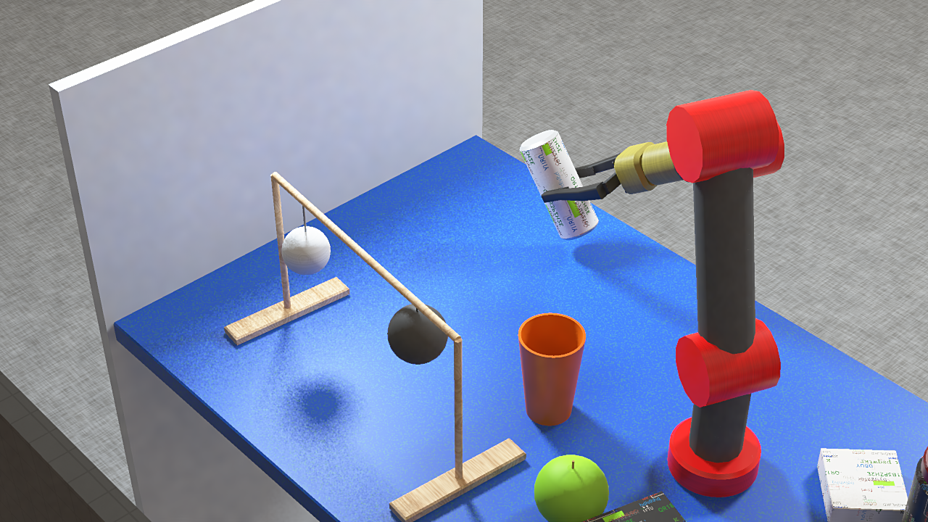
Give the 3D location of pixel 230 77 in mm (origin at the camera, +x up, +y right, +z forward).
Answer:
(216, -275, 1741)

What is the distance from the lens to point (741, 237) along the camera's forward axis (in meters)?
1.423

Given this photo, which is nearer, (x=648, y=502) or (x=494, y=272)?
(x=648, y=502)

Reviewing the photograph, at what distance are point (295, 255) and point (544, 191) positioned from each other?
0.355 meters

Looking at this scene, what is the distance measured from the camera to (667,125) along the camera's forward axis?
4.669 ft

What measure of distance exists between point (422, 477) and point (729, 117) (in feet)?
1.695

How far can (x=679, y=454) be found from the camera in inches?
61.74

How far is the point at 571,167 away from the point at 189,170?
0.469 metres

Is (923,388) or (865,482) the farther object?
(923,388)

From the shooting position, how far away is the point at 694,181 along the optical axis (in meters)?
1.394

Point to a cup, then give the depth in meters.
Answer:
[548,372], 1.590 meters

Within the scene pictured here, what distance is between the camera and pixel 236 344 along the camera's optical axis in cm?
175.7

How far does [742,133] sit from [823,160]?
2.067 metres

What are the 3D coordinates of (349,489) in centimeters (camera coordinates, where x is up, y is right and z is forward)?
(-24.4, -12.3, 157.8)

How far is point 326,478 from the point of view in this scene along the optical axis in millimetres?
1590

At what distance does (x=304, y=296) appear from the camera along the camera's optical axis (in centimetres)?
181.2

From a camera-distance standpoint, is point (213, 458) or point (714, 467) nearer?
point (714, 467)

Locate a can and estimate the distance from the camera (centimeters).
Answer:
(556, 175), 183.0 centimeters

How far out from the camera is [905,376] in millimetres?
2795
